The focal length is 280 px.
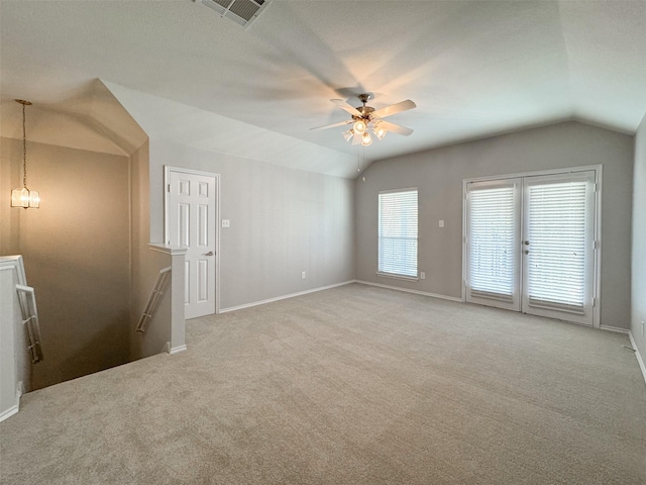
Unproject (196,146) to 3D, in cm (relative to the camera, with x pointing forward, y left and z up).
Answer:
(422, 190, 144)

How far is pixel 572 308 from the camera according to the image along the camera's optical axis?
13.0 ft

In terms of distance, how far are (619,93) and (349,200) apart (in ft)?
15.3

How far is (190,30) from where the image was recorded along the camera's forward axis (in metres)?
2.10

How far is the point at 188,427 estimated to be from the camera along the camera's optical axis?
6.33 feet

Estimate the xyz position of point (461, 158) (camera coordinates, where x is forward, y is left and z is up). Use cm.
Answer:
(506, -249, 151)

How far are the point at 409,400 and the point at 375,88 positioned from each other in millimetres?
2972

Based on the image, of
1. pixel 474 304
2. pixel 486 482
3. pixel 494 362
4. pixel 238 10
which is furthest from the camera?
pixel 474 304

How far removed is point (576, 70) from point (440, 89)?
3.67ft

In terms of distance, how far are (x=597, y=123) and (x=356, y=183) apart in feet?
13.9

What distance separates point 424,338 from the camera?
11.4 feet

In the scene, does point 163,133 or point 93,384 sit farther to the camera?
point 163,133

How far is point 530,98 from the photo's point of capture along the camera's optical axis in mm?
3191

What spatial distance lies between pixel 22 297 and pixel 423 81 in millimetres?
4405

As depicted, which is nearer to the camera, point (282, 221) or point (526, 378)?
point (526, 378)

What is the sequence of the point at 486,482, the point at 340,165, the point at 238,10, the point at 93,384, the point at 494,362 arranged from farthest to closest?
the point at 340,165 > the point at 494,362 > the point at 93,384 > the point at 238,10 > the point at 486,482

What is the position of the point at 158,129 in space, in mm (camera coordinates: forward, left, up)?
(3752, 2183, 1498)

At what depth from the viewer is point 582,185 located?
389 cm

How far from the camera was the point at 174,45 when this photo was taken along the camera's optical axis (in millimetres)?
2283

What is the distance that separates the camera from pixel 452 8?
1841 millimetres

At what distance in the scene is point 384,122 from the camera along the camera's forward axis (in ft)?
10.3

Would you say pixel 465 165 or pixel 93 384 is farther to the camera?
pixel 465 165

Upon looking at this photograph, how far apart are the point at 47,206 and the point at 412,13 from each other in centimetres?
534
